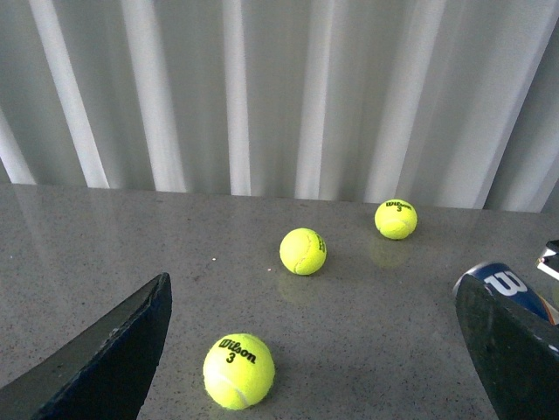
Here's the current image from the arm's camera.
Operator: What is the separation between the fingertips and the can at (498,276)?
Robot: 11.9 inches
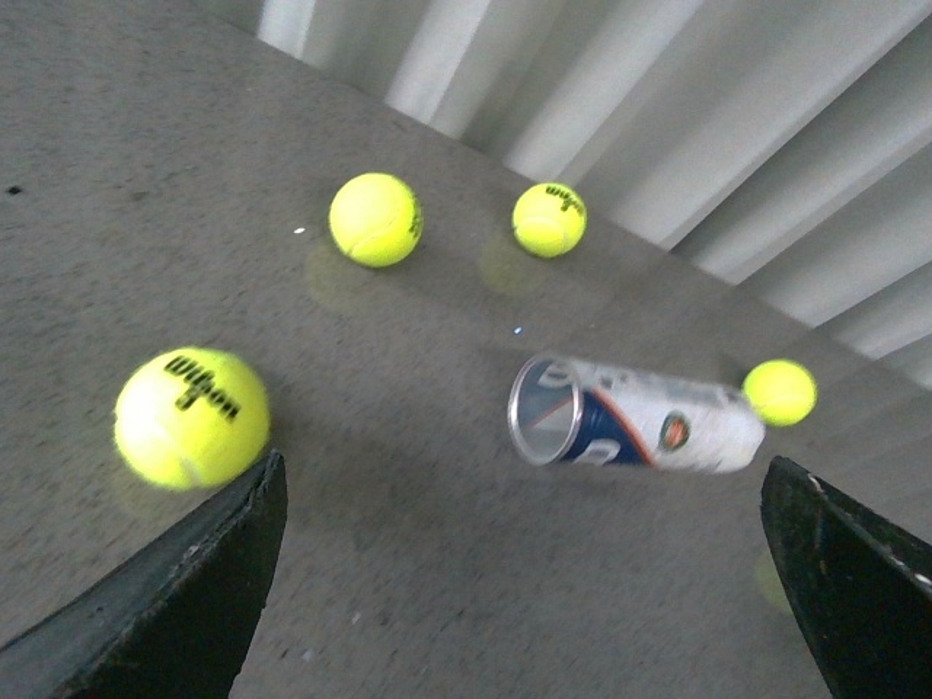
Operator: What is the separation between the fingertips and the can at (577,411)?
Robot: 9.7 inches
